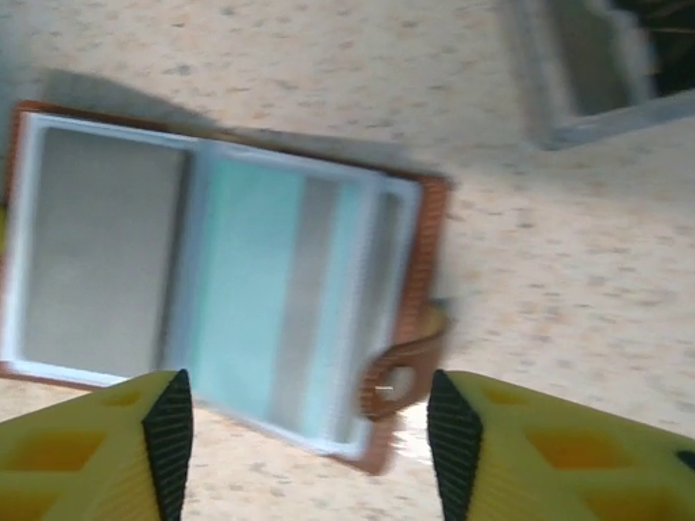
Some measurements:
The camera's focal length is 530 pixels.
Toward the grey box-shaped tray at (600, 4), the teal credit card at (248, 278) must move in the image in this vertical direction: up.
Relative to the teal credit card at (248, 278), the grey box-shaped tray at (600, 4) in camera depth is closer.
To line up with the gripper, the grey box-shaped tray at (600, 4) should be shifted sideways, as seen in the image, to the left.
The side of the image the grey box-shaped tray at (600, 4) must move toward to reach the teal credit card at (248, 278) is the left.
